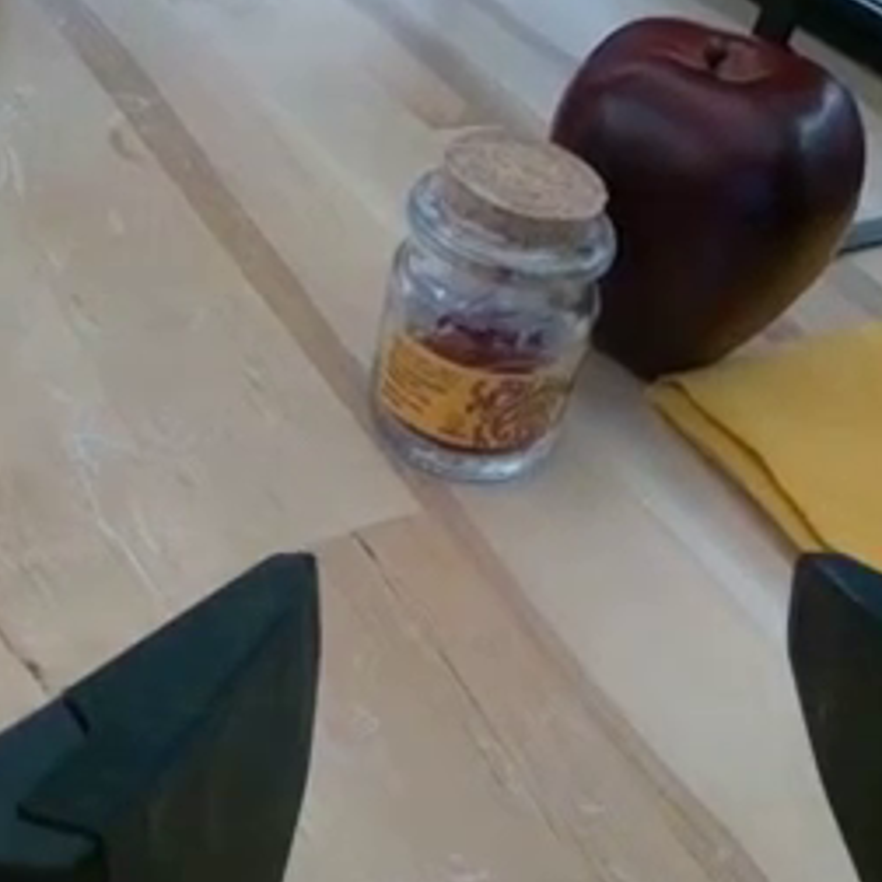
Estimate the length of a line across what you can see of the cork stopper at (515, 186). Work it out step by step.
Real span ≈ 3.0 cm
Opposite edges: (442, 162), (598, 214)
Span in pixels = √((598 - 442)² + (214 - 162)²) = 164 px
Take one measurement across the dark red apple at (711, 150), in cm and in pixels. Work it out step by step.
Real span ≈ 6.8 cm
Opposite edges: (685, 21), (749, 333)
Span in pixels = √((749 - 685)² + (333 - 21)²) = 318 px
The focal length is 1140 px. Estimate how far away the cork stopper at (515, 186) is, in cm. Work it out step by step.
Distance from the camera = focal length × real span / span in pixels = 1140 × 3.0 / 164 = 20.9 cm
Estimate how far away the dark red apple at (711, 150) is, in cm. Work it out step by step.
Distance from the camera = focal length × real span / span in pixels = 1140 × 6.8 / 318 = 24.4 cm
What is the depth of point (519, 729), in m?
0.184
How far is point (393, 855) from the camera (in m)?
0.163
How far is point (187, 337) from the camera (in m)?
0.244
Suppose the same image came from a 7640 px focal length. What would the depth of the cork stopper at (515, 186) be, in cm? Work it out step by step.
Distance from the camera = focal length × real span / span in pixels = 7640 × 3.0 / 164 = 139.8 cm
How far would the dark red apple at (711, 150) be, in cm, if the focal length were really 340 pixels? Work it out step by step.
Distance from the camera = focal length × real span / span in pixels = 340 × 6.8 / 318 = 7.3 cm
